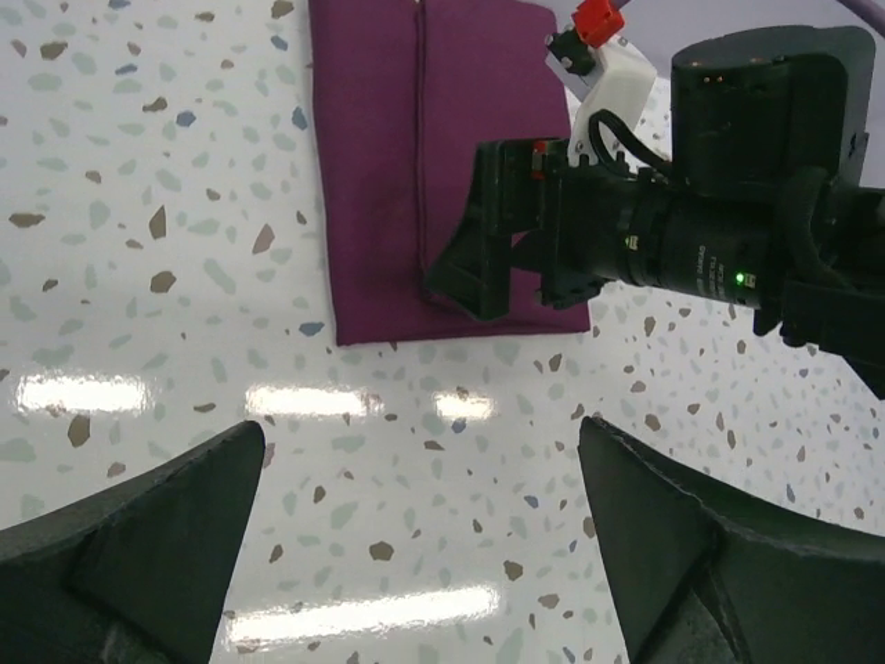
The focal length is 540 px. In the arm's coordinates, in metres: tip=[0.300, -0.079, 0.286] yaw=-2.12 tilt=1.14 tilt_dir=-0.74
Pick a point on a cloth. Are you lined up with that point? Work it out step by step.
Cloth: pixel (419, 82)
Spot straight below the gripper: (286, 458)
Offset right in the image ≈ 0.085 m
Offset up in the image ≈ 0.329 m
Image right, in the arm's axes = (cos(yaw), sin(yaw)) = (cos(-2.12), sin(-2.12)) = (-0.522, -0.853)
Image up, in the arm's axes = (-sin(yaw), cos(yaw)) = (0.853, -0.522)
Move = offset right · image right + offset up · image up = 0.085 · (-0.522, -0.853) + 0.329 · (0.853, -0.522) = (0.236, -0.244) m
Target = tip + move = (0.300, -0.079) + (0.236, -0.244) = (0.536, -0.323) m
Length of the move = √(0.236² + (-0.244)²) = 0.339 m
Lined up (within 0.02 m)? 0.339 ≥ 0.02, so no
